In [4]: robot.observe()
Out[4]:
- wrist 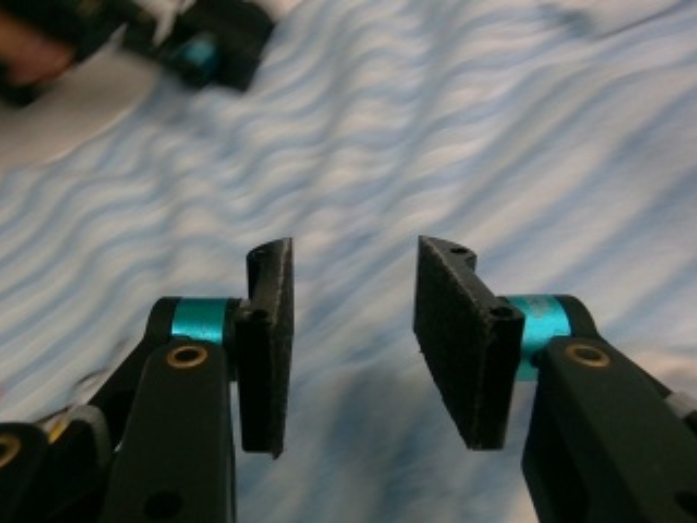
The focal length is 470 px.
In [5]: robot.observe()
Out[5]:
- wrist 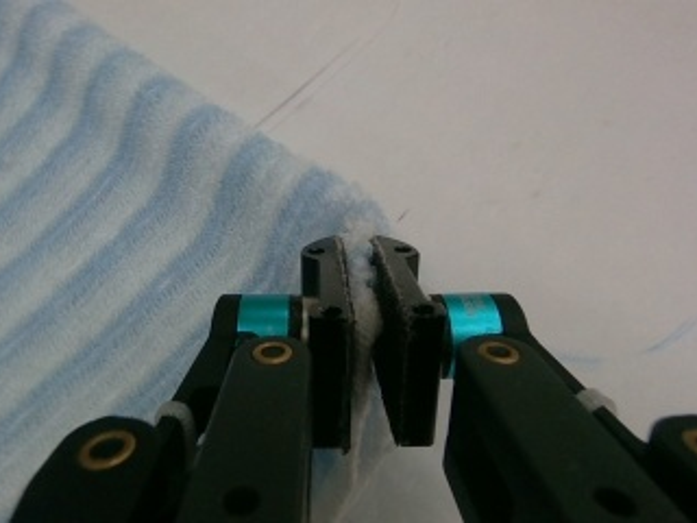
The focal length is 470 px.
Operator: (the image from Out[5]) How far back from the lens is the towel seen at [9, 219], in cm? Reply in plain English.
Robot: 12.9 centimeters from the camera.
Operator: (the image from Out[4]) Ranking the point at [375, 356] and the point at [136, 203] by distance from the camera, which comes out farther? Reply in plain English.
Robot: It would be the point at [136, 203].
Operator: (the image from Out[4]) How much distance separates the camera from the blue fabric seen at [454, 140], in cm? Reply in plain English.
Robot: It's roughly 18.0 centimeters from the lens.
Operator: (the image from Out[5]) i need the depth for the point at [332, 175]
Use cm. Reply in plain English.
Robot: About 13.5 centimeters from the camera.
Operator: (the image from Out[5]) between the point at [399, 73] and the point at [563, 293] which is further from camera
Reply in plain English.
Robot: The point at [399, 73], it's more distant.
